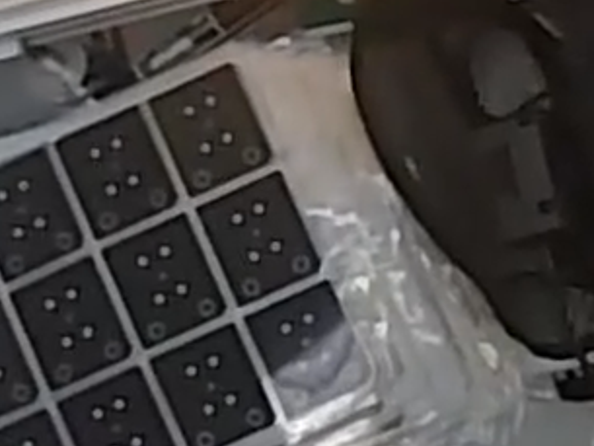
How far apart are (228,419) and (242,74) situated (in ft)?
0.672

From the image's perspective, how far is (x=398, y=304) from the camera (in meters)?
0.845

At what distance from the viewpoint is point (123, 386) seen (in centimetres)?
83.8

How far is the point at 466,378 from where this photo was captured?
856 millimetres

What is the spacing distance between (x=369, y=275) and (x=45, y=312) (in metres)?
0.194

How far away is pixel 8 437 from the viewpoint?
2.788 ft

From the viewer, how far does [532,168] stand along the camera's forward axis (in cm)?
82.3

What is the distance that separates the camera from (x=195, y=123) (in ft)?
2.783

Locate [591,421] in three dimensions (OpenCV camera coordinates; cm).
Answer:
(23.7, 16.0, 111.6)

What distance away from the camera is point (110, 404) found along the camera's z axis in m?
0.837

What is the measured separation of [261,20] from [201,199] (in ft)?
0.499

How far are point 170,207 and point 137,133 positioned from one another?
4.9 centimetres

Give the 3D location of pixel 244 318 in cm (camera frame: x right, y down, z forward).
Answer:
(-3.1, 5.6, 82.9)

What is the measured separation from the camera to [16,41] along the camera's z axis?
0.830m

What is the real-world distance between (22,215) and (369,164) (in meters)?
0.210

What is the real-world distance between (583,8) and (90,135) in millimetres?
315

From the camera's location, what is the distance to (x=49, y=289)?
85.3cm

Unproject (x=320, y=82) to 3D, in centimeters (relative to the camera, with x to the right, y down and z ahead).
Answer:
(1.4, -8.4, 85.3)
